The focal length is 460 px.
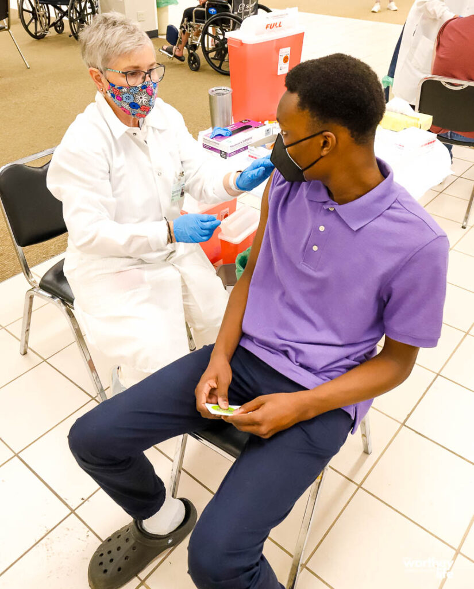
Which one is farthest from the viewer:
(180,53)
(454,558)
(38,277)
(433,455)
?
(180,53)

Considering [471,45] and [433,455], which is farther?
[471,45]

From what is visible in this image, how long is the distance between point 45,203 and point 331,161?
1.12 metres

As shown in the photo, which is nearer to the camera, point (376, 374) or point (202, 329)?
point (376, 374)

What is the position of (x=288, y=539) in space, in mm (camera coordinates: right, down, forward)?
(158, 757, 1431)

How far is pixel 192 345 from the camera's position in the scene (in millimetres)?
2080

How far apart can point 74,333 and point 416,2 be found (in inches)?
115

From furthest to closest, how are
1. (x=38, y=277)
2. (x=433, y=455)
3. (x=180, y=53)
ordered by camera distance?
(x=180, y=53), (x=38, y=277), (x=433, y=455)

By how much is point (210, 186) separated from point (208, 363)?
0.70 metres

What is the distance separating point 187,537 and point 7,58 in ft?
20.8

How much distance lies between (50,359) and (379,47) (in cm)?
613

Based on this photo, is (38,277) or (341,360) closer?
(341,360)

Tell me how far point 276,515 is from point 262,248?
63cm

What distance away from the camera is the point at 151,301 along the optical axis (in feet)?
4.95

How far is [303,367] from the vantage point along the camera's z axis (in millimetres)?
1119

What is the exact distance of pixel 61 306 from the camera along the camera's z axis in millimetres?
1680

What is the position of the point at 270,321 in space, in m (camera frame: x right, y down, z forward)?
(0.08, 0.07, 1.18)

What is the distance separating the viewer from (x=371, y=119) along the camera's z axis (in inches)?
36.2

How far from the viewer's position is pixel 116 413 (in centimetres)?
112

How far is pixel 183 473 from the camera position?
5.31 feet

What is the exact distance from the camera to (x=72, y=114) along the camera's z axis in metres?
4.34

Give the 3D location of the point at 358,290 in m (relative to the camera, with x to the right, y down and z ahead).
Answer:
(0.27, -0.01, 1.02)

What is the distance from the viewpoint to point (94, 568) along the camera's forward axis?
1.31 m
